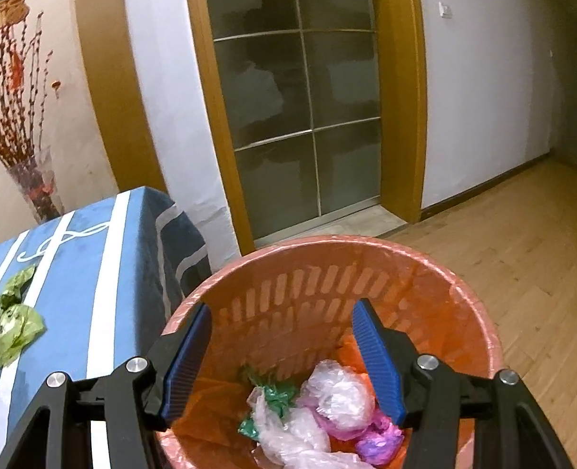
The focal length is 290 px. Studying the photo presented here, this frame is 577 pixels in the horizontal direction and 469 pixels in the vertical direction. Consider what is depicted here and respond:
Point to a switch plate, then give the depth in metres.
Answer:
(445, 9), 1.012 metres

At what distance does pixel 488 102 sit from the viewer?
145.6 cm

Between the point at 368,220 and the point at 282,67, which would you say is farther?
the point at 368,220

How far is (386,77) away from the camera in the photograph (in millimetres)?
1329

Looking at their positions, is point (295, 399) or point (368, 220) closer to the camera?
point (295, 399)

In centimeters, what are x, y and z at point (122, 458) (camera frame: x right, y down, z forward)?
(-3.3, 4.6, 3.9)

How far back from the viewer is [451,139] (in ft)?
4.75

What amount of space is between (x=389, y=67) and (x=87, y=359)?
160.7 centimetres

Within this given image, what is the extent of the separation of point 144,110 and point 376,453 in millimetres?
990

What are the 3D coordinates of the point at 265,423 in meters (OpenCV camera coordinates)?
(-0.023, 0.197, 0.260)

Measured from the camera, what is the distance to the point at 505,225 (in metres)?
1.48

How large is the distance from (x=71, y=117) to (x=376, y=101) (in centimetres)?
144.8

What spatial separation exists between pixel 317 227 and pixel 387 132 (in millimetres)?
673

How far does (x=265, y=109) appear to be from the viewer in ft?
4.11

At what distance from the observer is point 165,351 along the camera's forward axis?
0.08m

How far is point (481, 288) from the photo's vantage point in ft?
3.68

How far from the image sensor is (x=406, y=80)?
1213 millimetres

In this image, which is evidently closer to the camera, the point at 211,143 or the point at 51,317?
the point at 51,317
